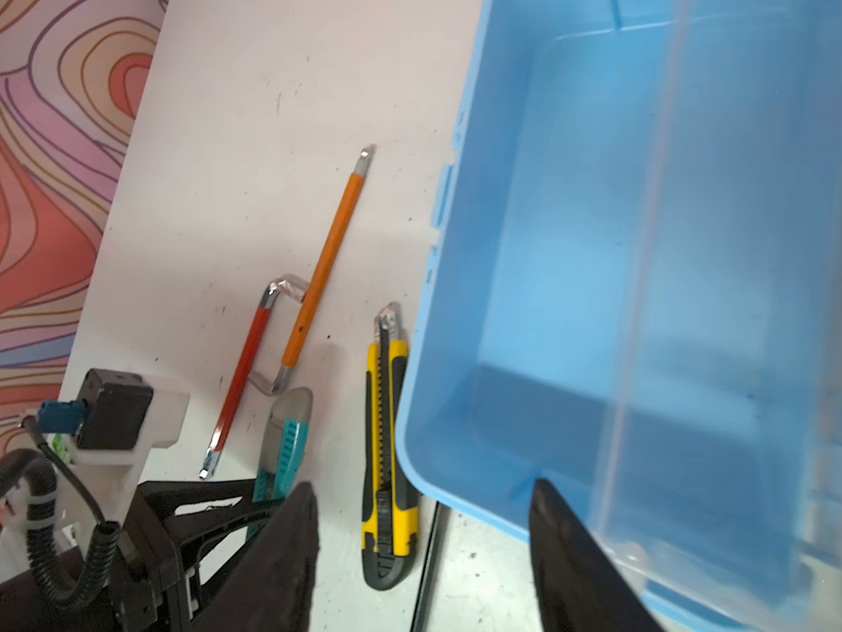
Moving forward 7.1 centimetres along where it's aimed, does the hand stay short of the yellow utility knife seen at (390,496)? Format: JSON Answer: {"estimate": true}
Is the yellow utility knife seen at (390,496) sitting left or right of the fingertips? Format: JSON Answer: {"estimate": "left"}
